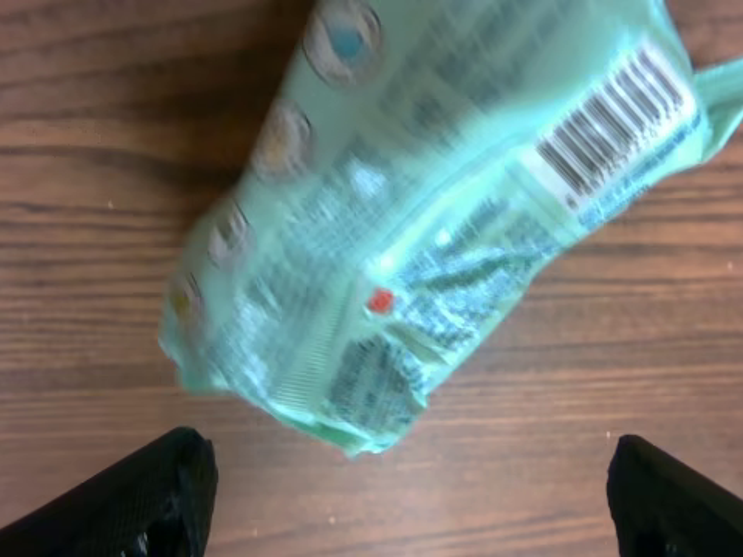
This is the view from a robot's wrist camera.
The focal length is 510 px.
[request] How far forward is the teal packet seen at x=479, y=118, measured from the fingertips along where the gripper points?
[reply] approx. 0.018 metres
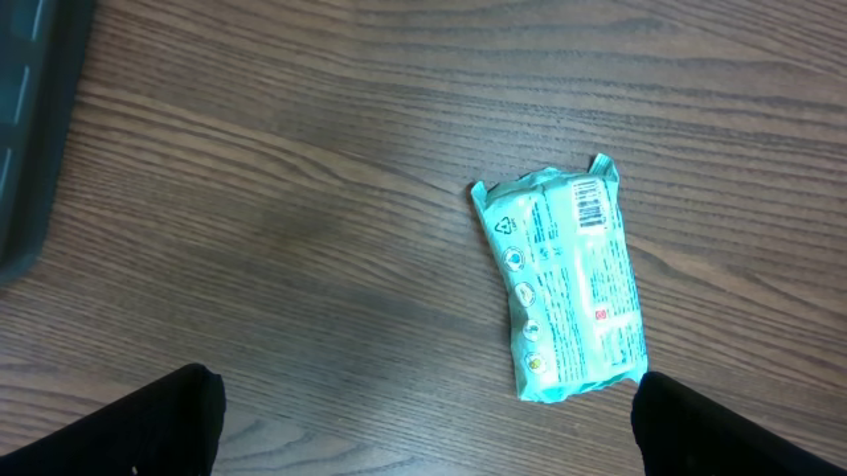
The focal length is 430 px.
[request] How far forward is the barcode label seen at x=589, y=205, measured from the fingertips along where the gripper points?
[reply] approx. 0.139 metres
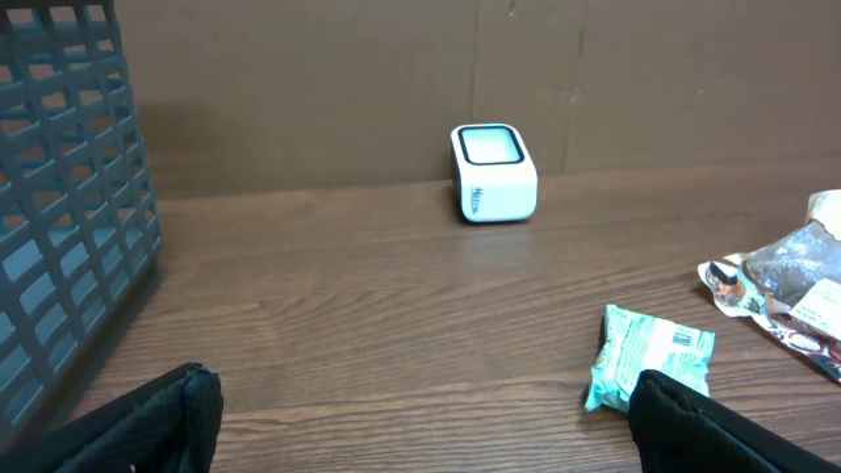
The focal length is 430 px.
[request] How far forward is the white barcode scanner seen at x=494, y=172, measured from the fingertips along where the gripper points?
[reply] approx. 0.400 metres
